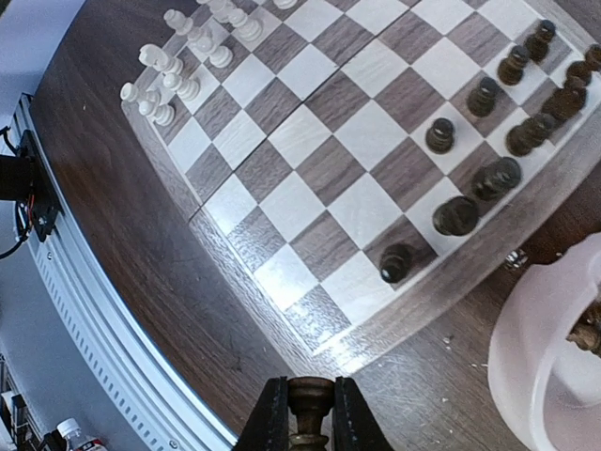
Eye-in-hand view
**Question:** Find the distance between the point at x=554, y=407 and the board seen at x=330, y=170. Give it in centimeters.
**Answer:** 21.6

**Question:** Range to the point at x=421, y=235? Give it in centimeters.
**Answer:** 16.1

**Question:** Is the board seen at x=330, y=170 more in the foreground than the point at x=186, y=331?
**Answer:** yes

**Question:** Which is further into the scene, the point at x=547, y=359 or the point at x=554, y=407?
**Answer:** point at x=554, y=407

**Question:** The point at x=487, y=81 vs the point at x=390, y=183, which is nearer the lens?
**Answer:** point at x=487, y=81

**Question:** distance the point at x=547, y=359 and the point at x=421, y=235
Give it in centimeters.
**Answer:** 9.5

**Question:** Is it more than 38 centimetres from the camera to the point at x=331, y=155?
**Answer:** no

